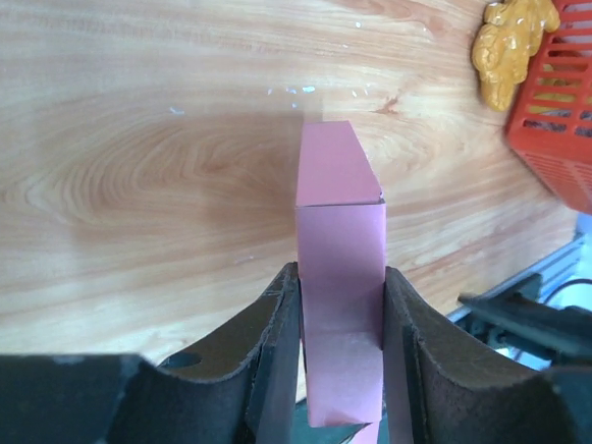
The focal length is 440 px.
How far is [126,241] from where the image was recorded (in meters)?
0.206

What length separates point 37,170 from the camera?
177 mm

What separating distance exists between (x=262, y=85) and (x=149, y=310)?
12.5 centimetres

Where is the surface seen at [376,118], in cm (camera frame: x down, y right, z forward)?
(-7.0, 5.5, 29.2)

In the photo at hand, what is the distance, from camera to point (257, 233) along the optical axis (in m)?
0.252

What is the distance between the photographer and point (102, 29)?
0.584ft

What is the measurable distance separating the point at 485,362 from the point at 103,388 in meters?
0.059

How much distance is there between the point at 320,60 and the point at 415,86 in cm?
9.4

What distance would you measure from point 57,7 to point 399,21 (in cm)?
20.0

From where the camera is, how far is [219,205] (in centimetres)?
23.1

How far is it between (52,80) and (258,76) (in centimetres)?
9.1

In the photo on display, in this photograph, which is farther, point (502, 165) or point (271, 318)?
point (502, 165)

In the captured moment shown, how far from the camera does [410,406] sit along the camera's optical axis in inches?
2.79

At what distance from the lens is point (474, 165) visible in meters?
0.396

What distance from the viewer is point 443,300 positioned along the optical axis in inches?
16.58

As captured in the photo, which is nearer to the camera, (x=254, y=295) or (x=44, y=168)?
(x=44, y=168)

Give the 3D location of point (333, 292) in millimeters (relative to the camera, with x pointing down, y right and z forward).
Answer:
(21, 11, 129)

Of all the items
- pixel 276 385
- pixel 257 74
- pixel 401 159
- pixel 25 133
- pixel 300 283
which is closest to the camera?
pixel 276 385

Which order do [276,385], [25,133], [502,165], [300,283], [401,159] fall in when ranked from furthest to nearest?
[502,165] > [401,159] > [25,133] > [300,283] > [276,385]

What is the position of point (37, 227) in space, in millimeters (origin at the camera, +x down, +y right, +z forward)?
(2, -99, 182)

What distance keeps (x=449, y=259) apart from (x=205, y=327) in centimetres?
25.5

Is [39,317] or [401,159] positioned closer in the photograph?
[39,317]

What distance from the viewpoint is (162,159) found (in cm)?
20.6
